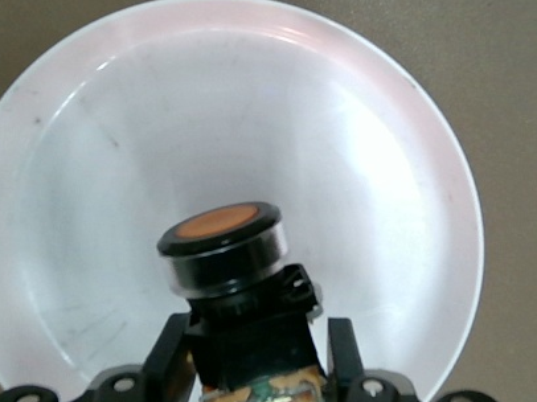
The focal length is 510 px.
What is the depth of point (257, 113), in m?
0.18
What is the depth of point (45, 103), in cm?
17.7
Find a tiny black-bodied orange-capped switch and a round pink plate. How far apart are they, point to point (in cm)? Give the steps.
Tiny black-bodied orange-capped switch: at (226, 255), depth ≈ 13.2 cm
Round pink plate: at (58, 185), depth ≈ 18.7 cm
Gap in the image plane ≈ 7.1 cm
Depth gap = 18.7 − 13.2 = 5.5 cm
Total distance = √(gap in the image plane² + depth gap²) = √(7.1² + 5.5²) = 9.0 cm
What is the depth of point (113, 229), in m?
0.19
